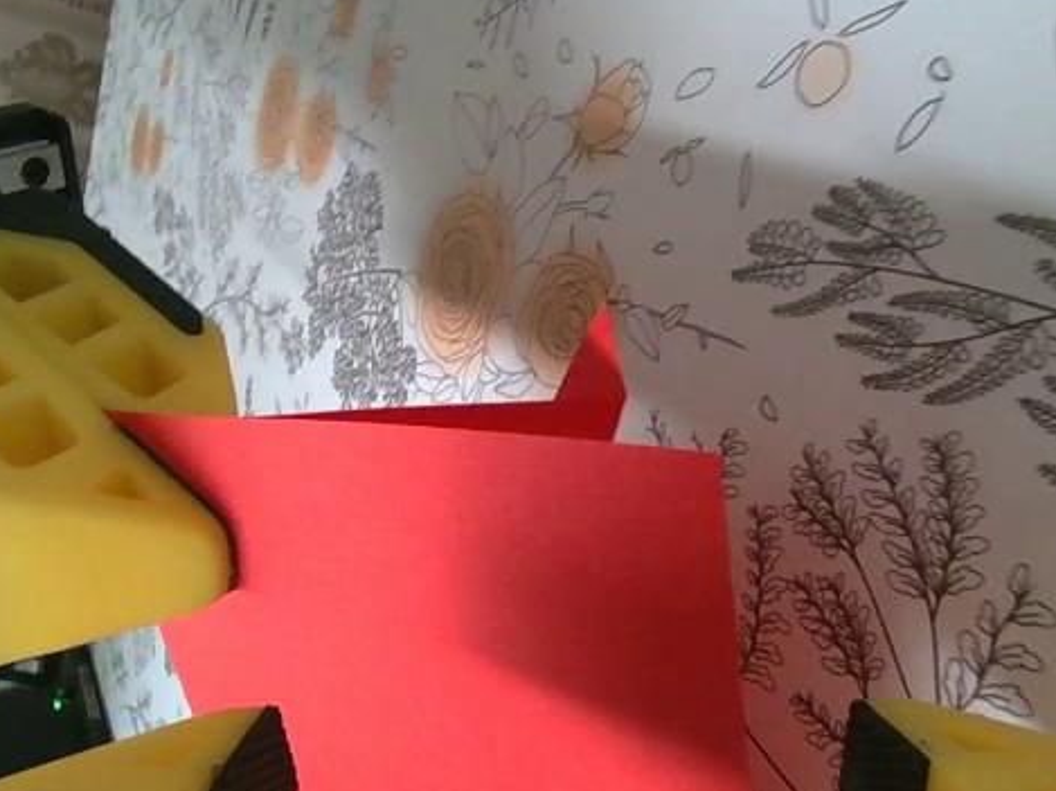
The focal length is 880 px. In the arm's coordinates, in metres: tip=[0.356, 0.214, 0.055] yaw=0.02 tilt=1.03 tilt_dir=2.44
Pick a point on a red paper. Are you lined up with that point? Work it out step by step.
Red paper: at (485, 618)
Going straight down, the gripper lands at: (639, 732)
Gap right in the image ≈ -0.014 m
Gap up in the image ≈ 0.013 m
Image right, in the arm's axes = (cos(yaw), sin(yaw)) = (cos(0.02), sin(0.02)) = (1.000, 0.020)
Image up, in the arm's axes = (-sin(yaw), cos(yaw)) = (-0.020, 1.000)
Move = gap right × image right + gap up × image up = -0.014 × (1.000, 0.020) + 0.013 × (-0.020, 1.000) = (-0.014, 0.013) m
Goal = tip + move = (0.356, 0.214) + (-0.014, 0.013) = (0.342, 0.227) m
Distance to move = √((-0.014)² + 0.013²) = 0.019 m
Lined up (within 0.02 m)? 0.019 < 0.02, so yes
